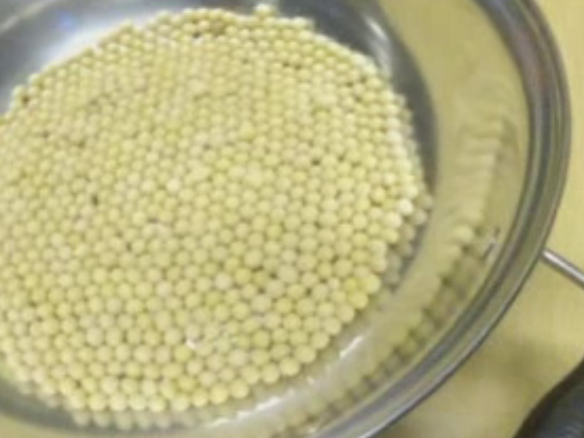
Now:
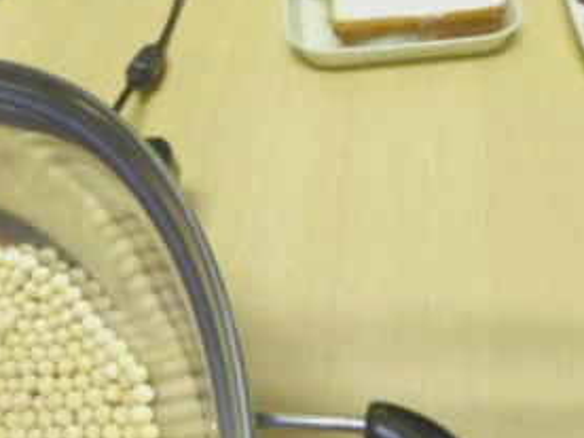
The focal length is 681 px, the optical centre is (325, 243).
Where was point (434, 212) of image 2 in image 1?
out of view
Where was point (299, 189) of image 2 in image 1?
out of view
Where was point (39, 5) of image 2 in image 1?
out of view
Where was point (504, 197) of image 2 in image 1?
out of view
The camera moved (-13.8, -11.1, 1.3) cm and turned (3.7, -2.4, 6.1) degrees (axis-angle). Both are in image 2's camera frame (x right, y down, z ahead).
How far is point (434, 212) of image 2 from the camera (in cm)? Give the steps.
Match in image 1: out of view, so can't triangulate
Depth ≈ 34.7 cm
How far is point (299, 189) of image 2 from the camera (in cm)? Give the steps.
Match in image 1: out of view, so can't triangulate
Depth ≈ 36.6 cm
